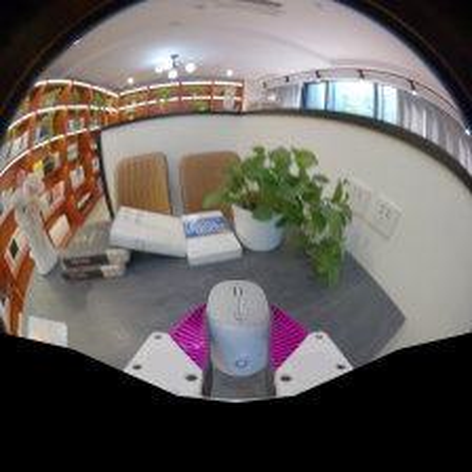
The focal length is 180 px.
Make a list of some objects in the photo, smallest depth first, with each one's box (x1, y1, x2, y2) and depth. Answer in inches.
green potted plant: [204, 148, 352, 289]; 13.0 in
white wall socket: [369, 196, 400, 238]; 14.7 in
black book: [59, 221, 131, 270]; 15.4 in
white wall socket: [348, 181, 371, 217]; 17.9 in
blue and white book: [181, 211, 242, 266]; 20.2 in
brown chair: [179, 152, 240, 221]; 39.7 in
brown chair: [114, 152, 171, 215]; 44.0 in
green potted plant: [124, 93, 139, 120]; 113.0 in
gray curtain: [266, 84, 301, 107]; 121.4 in
green potted plant: [156, 88, 171, 114]; 121.7 in
green potted plant: [190, 86, 200, 99]; 128.8 in
green potted plant: [194, 101, 209, 112]; 139.9 in

